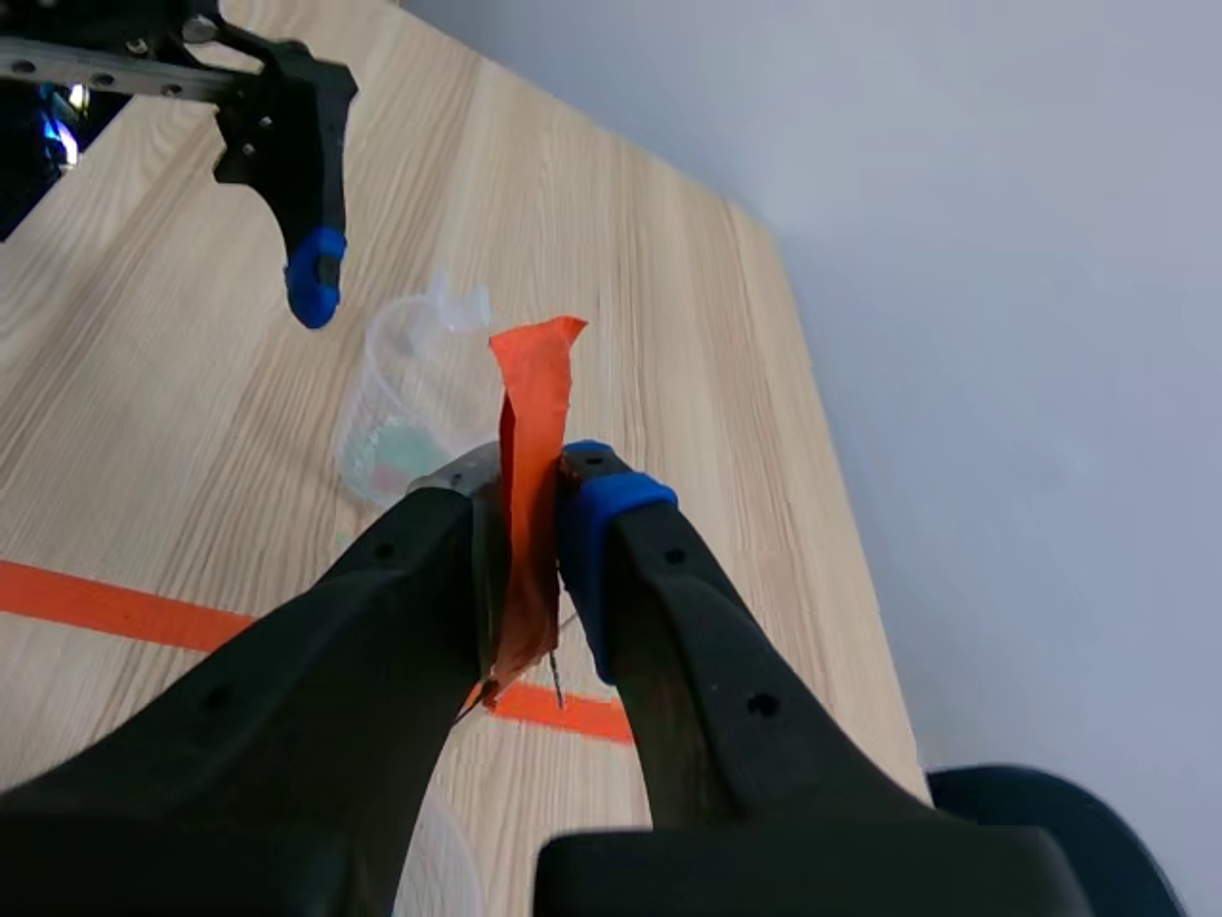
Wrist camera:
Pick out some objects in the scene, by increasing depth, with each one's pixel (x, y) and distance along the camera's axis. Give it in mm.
- clear plastic cup: [424, 390]; 456 mm
- black chair: [1116, 872]; 466 mm

